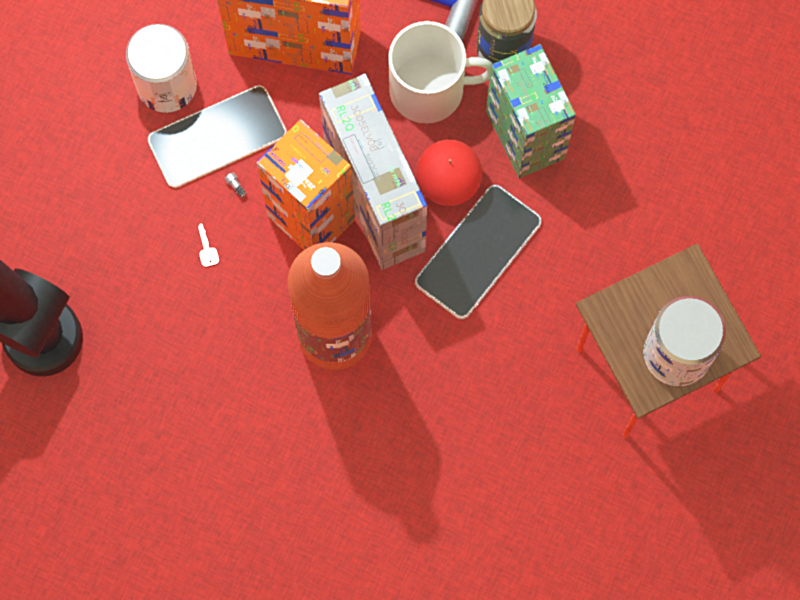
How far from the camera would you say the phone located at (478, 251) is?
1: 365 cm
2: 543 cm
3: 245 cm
3
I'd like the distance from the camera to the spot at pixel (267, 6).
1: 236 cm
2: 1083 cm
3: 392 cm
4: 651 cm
1
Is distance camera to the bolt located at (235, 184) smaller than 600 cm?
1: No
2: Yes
2
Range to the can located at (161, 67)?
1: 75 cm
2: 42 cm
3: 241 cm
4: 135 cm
3
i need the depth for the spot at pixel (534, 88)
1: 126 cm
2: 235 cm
2
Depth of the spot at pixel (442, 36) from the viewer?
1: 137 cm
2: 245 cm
2
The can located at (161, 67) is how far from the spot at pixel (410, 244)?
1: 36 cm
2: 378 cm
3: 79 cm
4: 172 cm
1
